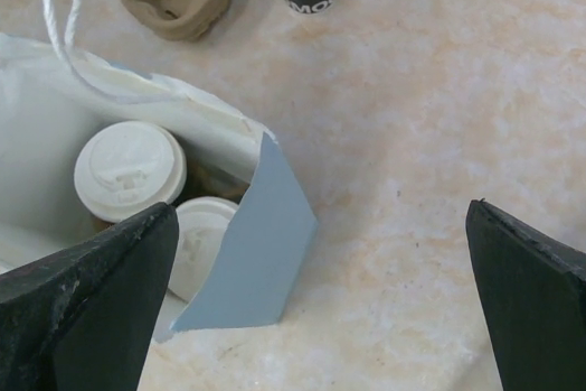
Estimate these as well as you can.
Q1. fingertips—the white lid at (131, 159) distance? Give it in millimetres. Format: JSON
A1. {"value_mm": 304}

